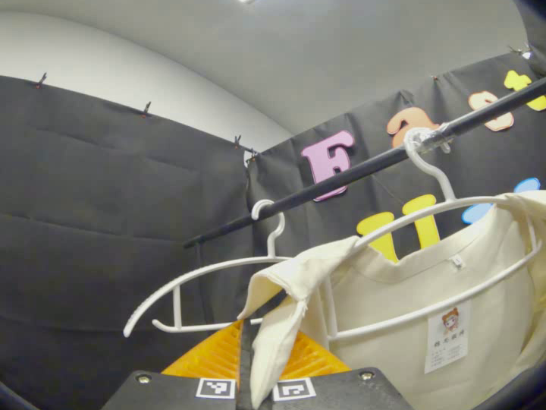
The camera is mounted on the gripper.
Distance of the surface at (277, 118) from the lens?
128.7 inches

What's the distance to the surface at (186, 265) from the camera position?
35.8 inches

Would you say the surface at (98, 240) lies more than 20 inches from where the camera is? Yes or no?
yes

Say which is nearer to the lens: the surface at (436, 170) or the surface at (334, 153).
the surface at (436, 170)

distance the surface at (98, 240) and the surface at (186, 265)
14.7 inches

